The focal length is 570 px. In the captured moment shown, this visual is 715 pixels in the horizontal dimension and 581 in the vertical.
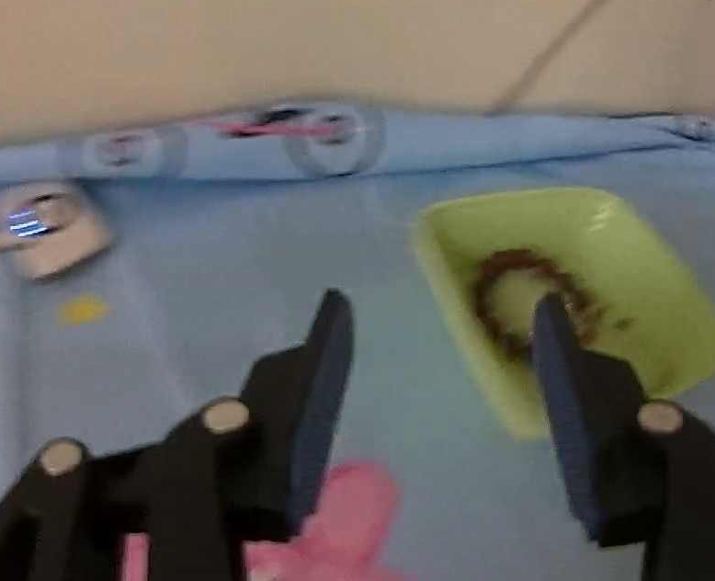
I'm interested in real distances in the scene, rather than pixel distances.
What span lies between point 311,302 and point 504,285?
0.421 ft

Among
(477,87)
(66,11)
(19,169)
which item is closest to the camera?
(66,11)

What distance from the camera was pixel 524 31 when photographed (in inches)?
16.49

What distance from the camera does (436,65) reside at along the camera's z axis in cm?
42.4

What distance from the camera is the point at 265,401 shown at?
0.092 m

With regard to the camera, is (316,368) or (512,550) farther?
(512,550)

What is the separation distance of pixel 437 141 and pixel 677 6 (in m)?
0.291

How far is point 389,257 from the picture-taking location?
0.386 metres

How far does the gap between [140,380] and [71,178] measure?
155 millimetres

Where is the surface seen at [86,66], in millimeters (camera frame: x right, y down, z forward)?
(-190, -141, 335)

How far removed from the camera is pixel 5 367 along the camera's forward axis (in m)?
0.282

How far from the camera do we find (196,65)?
14.27 inches

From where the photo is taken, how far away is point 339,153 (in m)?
0.413

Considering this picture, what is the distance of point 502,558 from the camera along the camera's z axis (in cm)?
26.6

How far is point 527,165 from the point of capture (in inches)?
18.88

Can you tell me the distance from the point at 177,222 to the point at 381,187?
0.512 ft

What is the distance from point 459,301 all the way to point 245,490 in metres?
0.243

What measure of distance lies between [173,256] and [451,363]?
0.615 ft

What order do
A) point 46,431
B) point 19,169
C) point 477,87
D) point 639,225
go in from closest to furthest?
1. point 46,431
2. point 19,169
3. point 639,225
4. point 477,87

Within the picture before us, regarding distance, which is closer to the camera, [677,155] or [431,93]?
[431,93]

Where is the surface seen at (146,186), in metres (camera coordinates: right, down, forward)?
(-0.150, -0.067, 0.378)

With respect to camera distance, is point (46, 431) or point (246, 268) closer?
point (46, 431)

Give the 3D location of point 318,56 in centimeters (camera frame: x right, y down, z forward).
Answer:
(-3.2, -16.8, 38.7)
